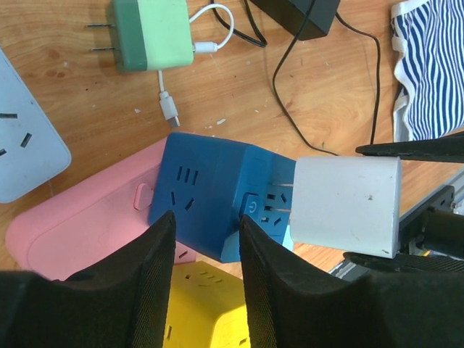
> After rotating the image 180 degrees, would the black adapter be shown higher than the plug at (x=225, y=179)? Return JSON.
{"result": "no"}
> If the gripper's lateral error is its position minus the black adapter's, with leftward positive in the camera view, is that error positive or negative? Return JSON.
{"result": "positive"}
